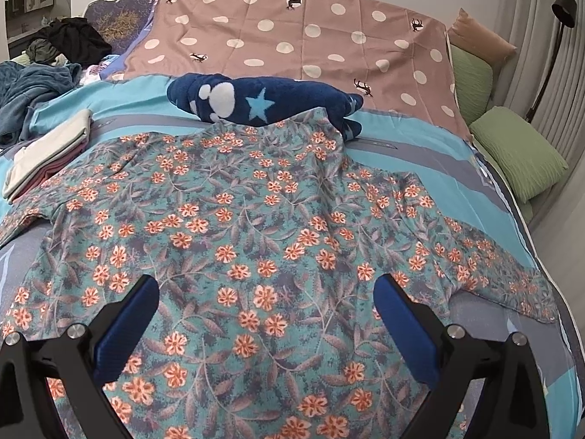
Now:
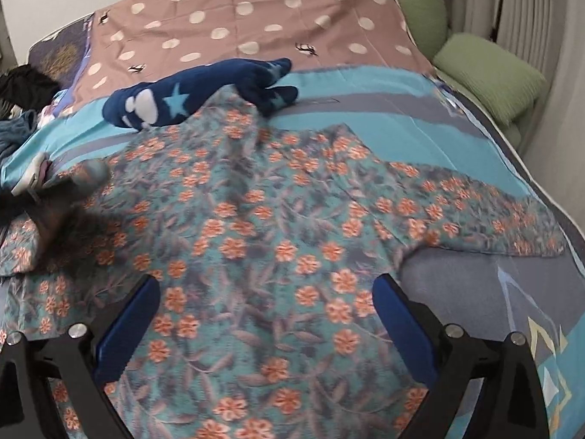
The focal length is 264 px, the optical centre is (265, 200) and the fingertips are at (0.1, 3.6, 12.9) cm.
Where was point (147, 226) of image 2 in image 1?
[231, 219]
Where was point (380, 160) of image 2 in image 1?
[440, 213]
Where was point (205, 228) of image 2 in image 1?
[300, 236]
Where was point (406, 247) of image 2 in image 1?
[454, 287]
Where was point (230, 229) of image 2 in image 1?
[324, 242]
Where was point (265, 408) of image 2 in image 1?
[343, 406]
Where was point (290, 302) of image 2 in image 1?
[368, 315]
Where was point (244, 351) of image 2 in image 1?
[331, 353]
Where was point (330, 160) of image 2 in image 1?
[399, 202]
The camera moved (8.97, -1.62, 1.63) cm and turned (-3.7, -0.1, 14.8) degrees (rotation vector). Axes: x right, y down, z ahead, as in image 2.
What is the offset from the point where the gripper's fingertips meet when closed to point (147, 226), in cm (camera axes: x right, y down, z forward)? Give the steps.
Same point in image 1: (231, 219)
Lens distortion: too large to triangulate
Estimated depth ≈ 24.5 cm
Right of the camera ≈ -11.8 cm
Down from the camera ≈ 2.6 cm
Offset = (right, down, depth) - fingertips = (-11.8, 2.6, 24.5) - (0.1, 3.6, 12.9) = (-11.9, -1.0, 11.6) cm
Between the fingers? no
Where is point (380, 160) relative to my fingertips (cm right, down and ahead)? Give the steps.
Same point in image 1: (440, 213)
Lens distortion: too large to triangulate
Estimated depth ≈ 24.6 cm
Right of the camera ≈ 11.6 cm
Down from the camera ≈ -4.0 cm
Offset = (right, down, depth) - fingertips = (11.6, -4.0, 24.6) - (0.1, 3.6, 12.9) = (11.5, -7.6, 11.7) cm
Between the fingers? no
